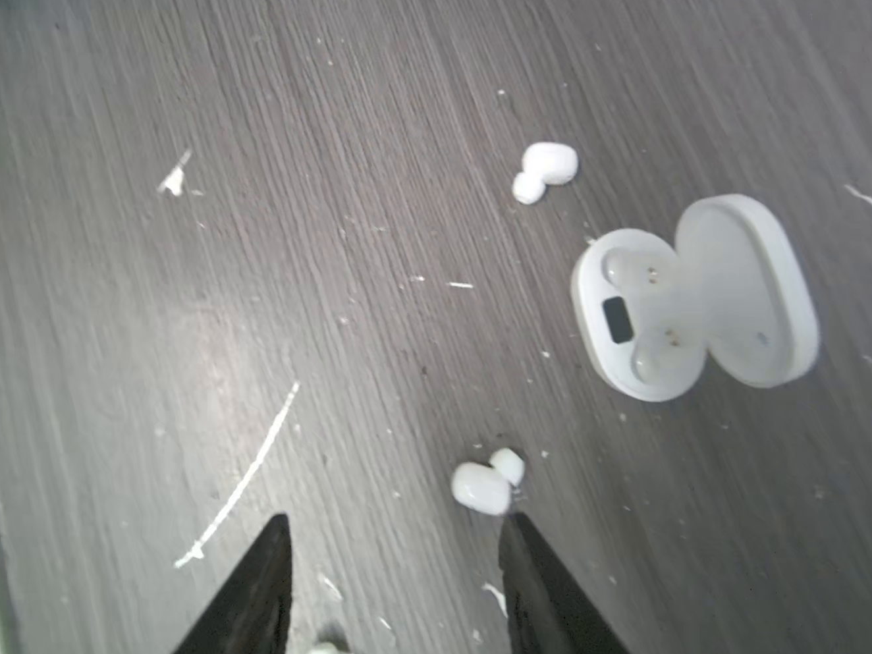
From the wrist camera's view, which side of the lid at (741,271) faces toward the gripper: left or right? Left.
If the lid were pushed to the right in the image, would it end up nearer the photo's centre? No.
